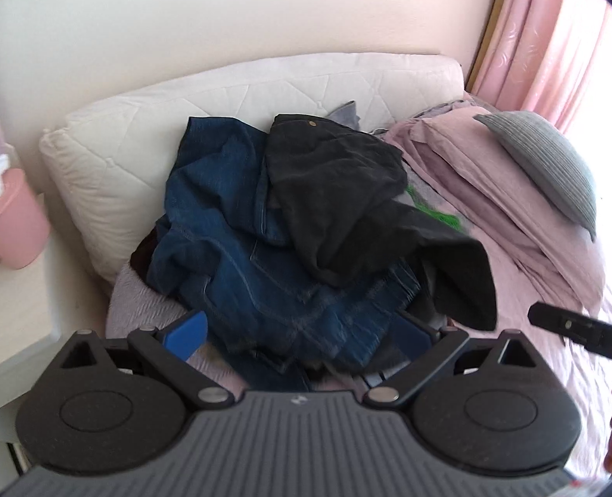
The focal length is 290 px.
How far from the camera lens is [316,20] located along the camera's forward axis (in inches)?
25.29

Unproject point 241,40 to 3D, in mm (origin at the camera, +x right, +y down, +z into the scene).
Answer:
(-160, -518, 573)

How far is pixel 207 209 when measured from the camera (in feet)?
1.45

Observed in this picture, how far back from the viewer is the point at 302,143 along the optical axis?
520 mm

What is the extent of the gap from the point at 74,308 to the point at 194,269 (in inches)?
12.60

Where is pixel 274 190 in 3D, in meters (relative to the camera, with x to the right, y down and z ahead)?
(-0.052, -0.097, 0.477)

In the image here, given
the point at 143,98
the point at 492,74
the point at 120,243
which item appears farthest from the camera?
the point at 492,74

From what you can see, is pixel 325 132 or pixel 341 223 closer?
pixel 341 223

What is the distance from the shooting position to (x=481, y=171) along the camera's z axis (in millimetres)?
643

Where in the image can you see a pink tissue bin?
(16,224)

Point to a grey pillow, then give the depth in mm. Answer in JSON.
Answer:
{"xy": [541, 162], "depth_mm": 522}

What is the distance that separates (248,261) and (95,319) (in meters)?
0.41

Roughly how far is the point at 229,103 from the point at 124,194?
10.30 inches

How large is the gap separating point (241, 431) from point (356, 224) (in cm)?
40.3

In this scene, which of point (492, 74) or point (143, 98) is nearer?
point (143, 98)

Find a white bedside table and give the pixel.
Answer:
(20, 325)

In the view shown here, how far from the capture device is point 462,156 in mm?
665

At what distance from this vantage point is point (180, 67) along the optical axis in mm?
526

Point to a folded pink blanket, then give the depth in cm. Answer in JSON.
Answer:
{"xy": [483, 182], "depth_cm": 64.4}

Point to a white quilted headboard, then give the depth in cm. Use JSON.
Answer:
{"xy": [269, 92], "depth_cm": 53.7}

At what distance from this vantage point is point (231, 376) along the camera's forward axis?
0.41 m

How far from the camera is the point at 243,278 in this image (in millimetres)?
367
